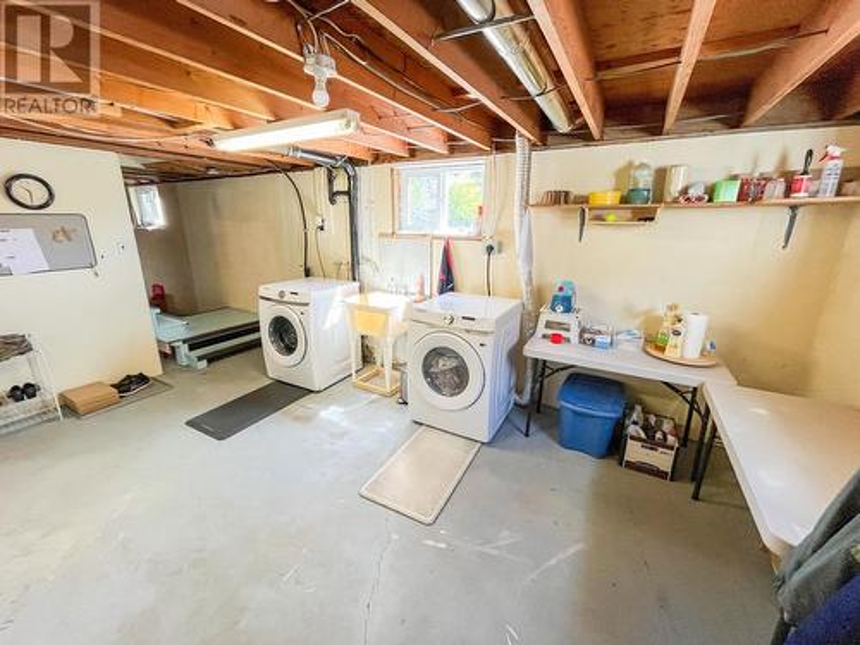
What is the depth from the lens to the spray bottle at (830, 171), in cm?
195.8
